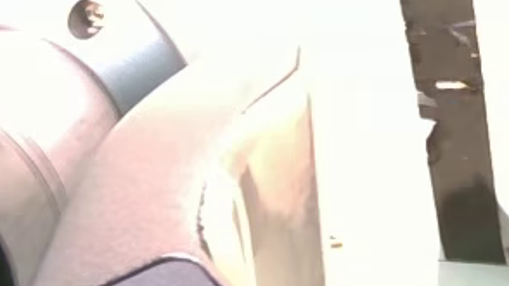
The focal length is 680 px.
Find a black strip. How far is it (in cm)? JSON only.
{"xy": [437, 19], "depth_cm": 18.2}
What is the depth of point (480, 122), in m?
0.196
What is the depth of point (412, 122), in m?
0.203
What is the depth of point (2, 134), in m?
0.173
